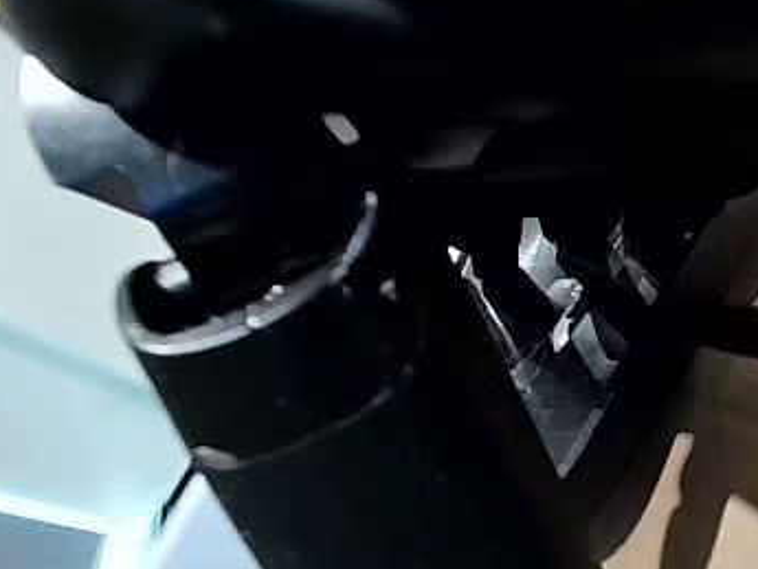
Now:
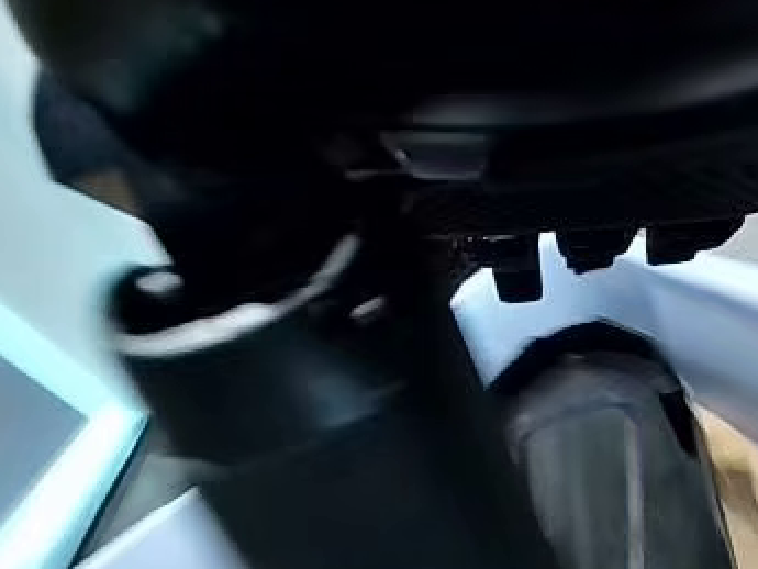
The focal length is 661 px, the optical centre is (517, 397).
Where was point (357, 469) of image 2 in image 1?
on the gripper
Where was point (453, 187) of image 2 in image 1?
on the gripper
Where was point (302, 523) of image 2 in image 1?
on the gripper
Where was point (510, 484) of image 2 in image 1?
on the gripper
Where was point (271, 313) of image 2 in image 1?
moved
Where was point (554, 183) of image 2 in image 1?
on the gripper
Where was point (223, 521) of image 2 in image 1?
on the gripper
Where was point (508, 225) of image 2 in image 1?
on the gripper
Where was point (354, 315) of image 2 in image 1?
on the gripper
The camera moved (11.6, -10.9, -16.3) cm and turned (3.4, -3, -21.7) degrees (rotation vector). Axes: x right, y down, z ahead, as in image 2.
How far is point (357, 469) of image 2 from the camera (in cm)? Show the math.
Same point in image 1: it moves with the camera, so can't triangulate
Estimated depth: about 6.3 cm
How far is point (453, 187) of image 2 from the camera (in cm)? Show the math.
Same point in image 1: it moves with the camera, so can't triangulate
Estimated depth: about 6.1 cm
